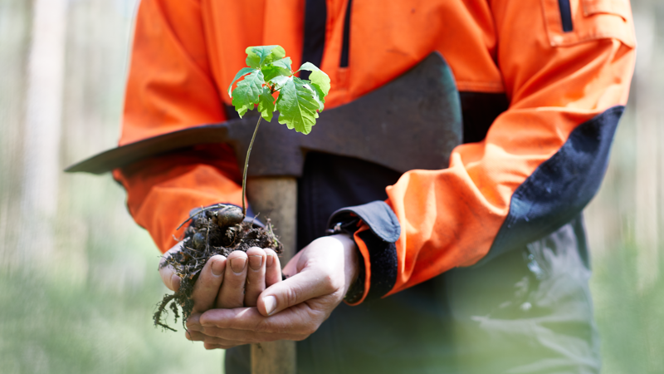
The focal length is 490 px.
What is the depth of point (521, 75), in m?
0.641
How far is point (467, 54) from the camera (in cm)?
67.5
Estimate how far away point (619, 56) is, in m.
0.611
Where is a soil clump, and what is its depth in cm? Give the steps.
Position in the image: (207, 245)
Endpoints: (153, 318), (242, 217)
Apparent size = √((242 − 153)² + (318 − 217)²) = 135 px
True size ≈ 15.2 cm
Distance from the camera = focal length × true size ÷ apparent size = 490 × 15.2 ÷ 135 = 55.2 cm
